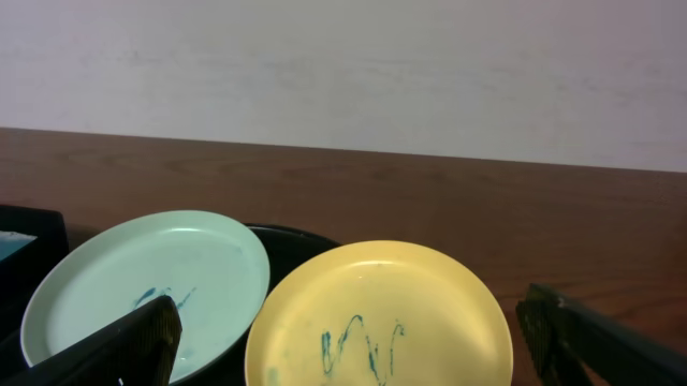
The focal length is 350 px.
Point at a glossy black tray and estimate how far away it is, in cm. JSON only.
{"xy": [286, 238], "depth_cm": 37.3}
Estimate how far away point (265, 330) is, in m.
0.271
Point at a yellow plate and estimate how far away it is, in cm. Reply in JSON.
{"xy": [382, 311], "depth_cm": 29.0}
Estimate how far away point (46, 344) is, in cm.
25.3
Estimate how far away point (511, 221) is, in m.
0.431
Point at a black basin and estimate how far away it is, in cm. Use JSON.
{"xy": [26, 232], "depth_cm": 37.1}
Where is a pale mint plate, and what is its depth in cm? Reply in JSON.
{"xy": [150, 280], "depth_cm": 31.4}
